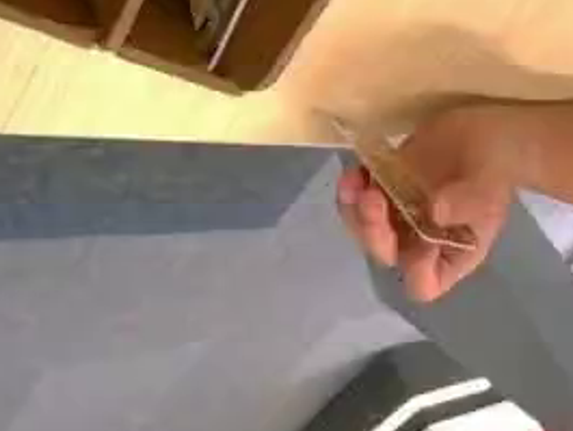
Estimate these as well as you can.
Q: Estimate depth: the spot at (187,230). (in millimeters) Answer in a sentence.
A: The spot at (187,230) has a depth from the camera of 2085 mm.
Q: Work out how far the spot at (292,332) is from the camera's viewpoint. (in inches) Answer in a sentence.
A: Along the camera's viewing axis, the spot at (292,332) is 113.4 in out.
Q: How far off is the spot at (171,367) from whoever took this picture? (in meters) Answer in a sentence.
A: The spot at (171,367) sits 2.644 m from the camera.
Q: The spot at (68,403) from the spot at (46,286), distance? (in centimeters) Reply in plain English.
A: Straight-line distance, the spot at (68,403) to the spot at (46,286): 60.7 cm.
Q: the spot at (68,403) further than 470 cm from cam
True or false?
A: False.
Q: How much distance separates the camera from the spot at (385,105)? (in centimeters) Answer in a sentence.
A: The depth of the spot at (385,105) is 53.1 cm.
